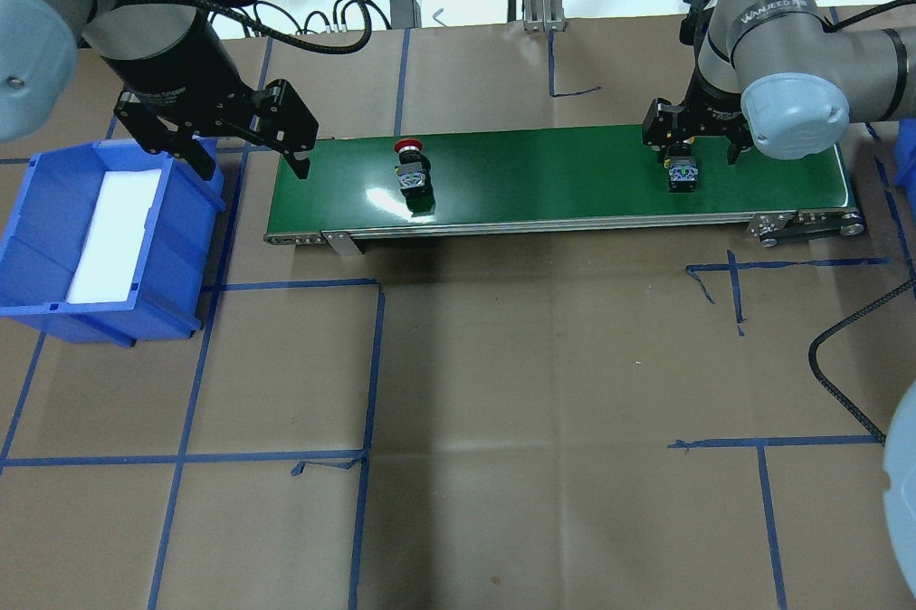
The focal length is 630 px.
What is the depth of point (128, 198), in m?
0.941
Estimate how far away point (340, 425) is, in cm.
81.1
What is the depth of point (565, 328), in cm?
85.1
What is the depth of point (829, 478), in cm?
75.3
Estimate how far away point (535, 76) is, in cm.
103.4
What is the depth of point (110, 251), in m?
0.903
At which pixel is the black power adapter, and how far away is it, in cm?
(405, 12), 120.9 cm
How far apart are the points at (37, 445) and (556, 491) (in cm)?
68.4
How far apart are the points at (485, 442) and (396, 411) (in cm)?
12.4
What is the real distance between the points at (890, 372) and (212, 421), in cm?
87.8
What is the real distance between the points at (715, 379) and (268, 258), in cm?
64.8
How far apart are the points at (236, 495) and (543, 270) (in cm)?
48.5
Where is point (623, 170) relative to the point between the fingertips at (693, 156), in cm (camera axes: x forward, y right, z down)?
4.9, -8.5, 1.0
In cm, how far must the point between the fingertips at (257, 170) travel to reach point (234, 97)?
11.1
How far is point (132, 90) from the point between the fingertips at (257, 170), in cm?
14.4
